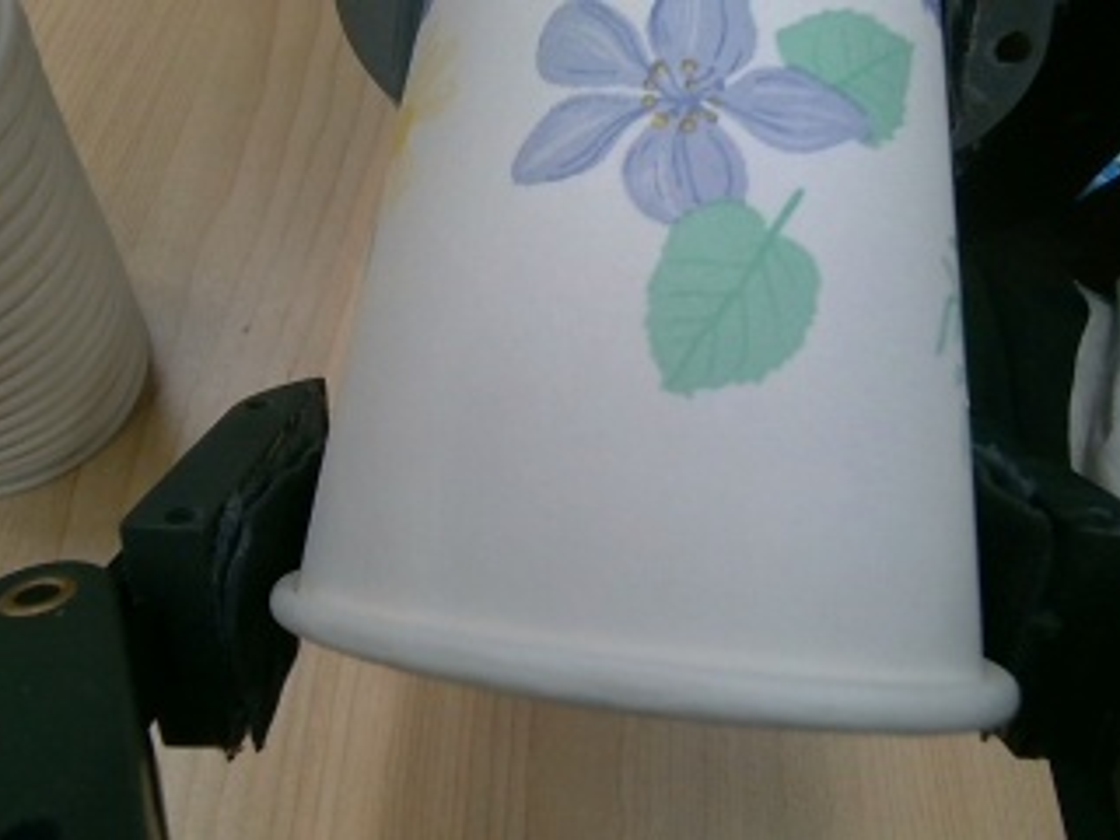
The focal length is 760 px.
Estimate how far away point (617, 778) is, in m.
0.172
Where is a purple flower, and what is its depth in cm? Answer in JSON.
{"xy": [659, 82], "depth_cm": 5.5}
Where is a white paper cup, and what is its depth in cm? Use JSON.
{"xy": [645, 505], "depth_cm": 5.3}
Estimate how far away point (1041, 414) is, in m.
0.272
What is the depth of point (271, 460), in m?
0.078
